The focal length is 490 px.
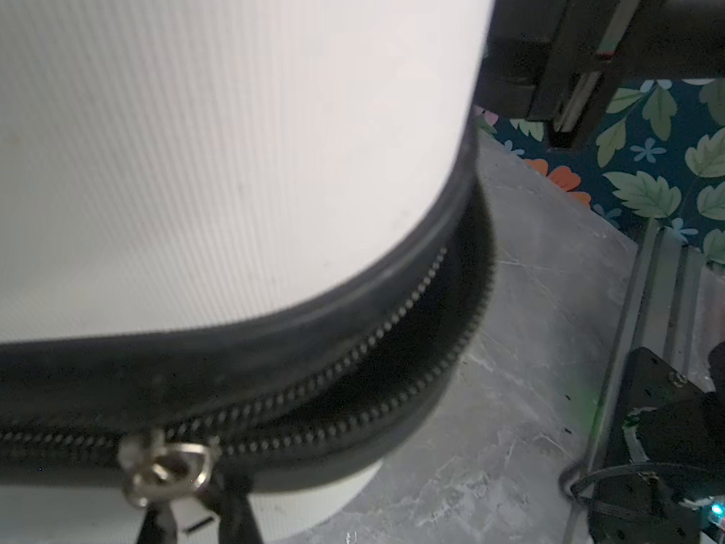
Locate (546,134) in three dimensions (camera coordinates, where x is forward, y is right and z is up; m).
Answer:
(0.243, 0.074, 0.057)

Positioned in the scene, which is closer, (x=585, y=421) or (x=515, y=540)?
(x=515, y=540)

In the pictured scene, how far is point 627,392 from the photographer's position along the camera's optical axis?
1.779 ft

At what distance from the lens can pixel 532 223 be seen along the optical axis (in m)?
0.639

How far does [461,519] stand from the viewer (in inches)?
15.64

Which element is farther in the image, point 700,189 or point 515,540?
point 700,189

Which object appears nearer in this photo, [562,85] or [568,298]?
[562,85]

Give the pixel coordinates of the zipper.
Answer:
[362, 356]

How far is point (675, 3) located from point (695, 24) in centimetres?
1.2

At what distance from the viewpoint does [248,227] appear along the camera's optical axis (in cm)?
5.9

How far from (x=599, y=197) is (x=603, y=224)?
60 mm

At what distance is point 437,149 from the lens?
7.6 cm

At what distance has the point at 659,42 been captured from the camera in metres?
0.207

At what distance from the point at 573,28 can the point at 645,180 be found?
57.2 cm

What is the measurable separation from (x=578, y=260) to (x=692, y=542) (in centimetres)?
26.0

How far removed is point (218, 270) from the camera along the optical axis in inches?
2.46

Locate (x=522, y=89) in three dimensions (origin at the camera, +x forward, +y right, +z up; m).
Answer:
(0.218, 0.059, 0.068)

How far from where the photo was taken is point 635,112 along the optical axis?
66.5 cm
